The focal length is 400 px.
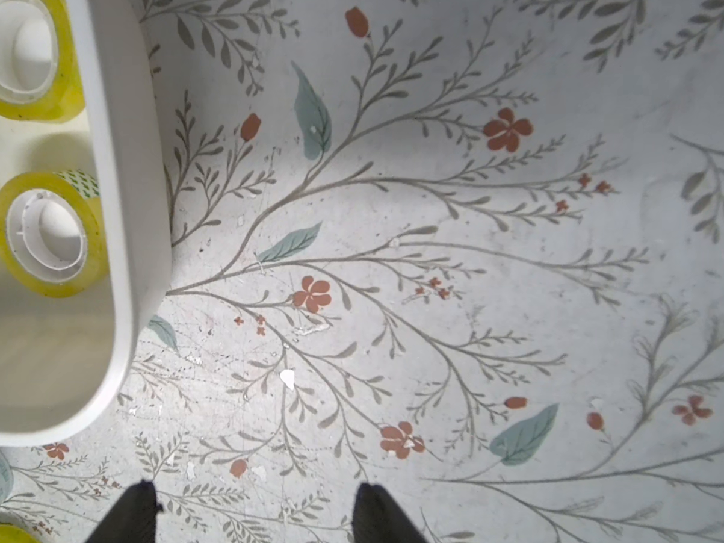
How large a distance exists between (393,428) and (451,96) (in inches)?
5.18

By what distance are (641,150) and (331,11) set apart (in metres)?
0.117

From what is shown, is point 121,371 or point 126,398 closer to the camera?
point 121,371

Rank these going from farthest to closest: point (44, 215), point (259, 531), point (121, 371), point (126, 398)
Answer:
point (259, 531) > point (126, 398) > point (44, 215) > point (121, 371)

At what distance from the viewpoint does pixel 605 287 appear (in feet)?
0.597

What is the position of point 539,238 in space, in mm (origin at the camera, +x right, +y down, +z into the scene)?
(63, -11, 175)

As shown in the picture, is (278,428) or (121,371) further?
(278,428)

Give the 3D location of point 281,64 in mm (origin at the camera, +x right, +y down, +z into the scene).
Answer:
(-31, -72, 150)

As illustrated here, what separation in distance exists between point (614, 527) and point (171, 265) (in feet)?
0.733

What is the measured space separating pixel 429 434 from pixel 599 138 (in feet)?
0.415

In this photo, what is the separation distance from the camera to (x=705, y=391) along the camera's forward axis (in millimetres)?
196

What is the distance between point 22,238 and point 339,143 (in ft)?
0.447

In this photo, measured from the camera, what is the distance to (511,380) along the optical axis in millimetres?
190

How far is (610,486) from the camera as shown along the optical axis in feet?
0.678

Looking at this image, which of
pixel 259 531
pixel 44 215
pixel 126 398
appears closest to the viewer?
pixel 44 215

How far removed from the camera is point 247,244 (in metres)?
0.166

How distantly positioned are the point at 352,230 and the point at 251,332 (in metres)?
0.062

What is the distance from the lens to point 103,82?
8.8 centimetres

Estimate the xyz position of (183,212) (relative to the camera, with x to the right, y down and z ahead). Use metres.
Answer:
(-0.076, -0.024, 0.160)

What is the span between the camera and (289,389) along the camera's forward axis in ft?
0.609

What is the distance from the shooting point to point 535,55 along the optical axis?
0.517 ft

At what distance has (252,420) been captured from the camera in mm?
189

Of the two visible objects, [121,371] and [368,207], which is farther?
[368,207]
